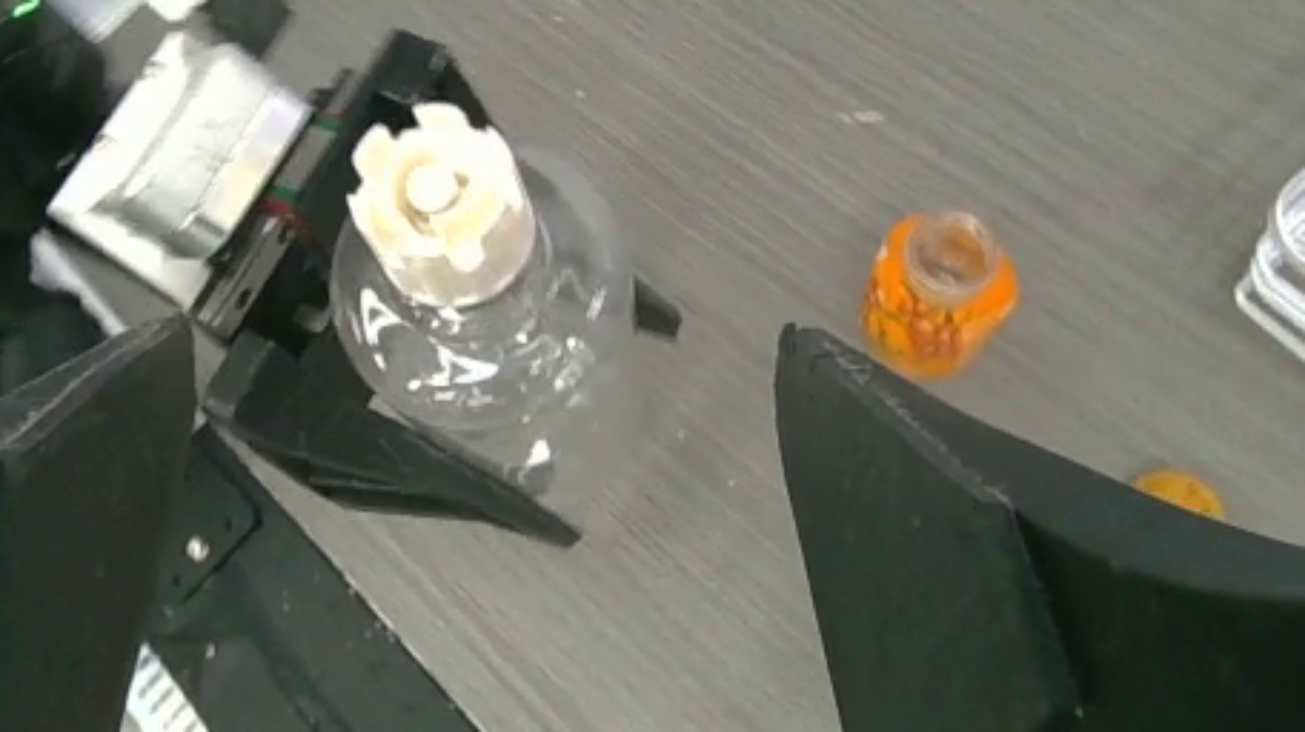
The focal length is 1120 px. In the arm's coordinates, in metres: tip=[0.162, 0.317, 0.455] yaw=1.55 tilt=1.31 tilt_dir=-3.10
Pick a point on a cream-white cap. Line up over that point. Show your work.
Cream-white cap: at (445, 218)
Where the gripper would land: (706, 620)
Gap right in the image ≈ -0.016 m
Gap up in the image ≈ 0.036 m
Image right, in the arm's axes = (cos(yaw), sin(yaw)) = (cos(1.55), sin(1.55)) = (0.021, 1.000)
Image up, in the arm's axes = (-sin(yaw), cos(yaw)) = (-1.000, 0.021)
Move = gap right × image right + gap up × image up = -0.016 × (0.021, 1.000) + 0.036 × (-1.000, 0.021) = (-0.036, -0.015) m
Goal = tip + move = (0.162, 0.317) + (-0.036, -0.015) = (0.126, 0.302) m
Distance to move = √((-0.036)² + (-0.015)²) = 0.039 m
Lined up to begin with (within 0.02 m)? 0.039 ≥ 0.02, so no
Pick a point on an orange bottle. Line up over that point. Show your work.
Orange bottle: at (945, 284)
Where the gripper would land: (706, 620)
Gap right in the image ≈ 0.118 m
Gap up in the image ≈ 0.127 m
Image right, in the arm's axes = (cos(yaw), sin(yaw)) = (cos(1.55), sin(1.55)) = (0.021, 1.000)
Image up, in the arm's axes = (-sin(yaw), cos(yaw)) = (-1.000, 0.021)
Move = gap right × image right + gap up × image up = 0.118 × (0.021, 1.000) + 0.127 × (-1.000, 0.021) = (-0.125, 0.121) m
Goal = tip + move = (0.162, 0.317) + (-0.125, 0.121) = (0.037, 0.438) m
Distance to move = √((-0.125)² + 0.121²) = 0.174 m
Lined up to begin with (within 0.02 m)? 0.174 ≥ 0.02, so no
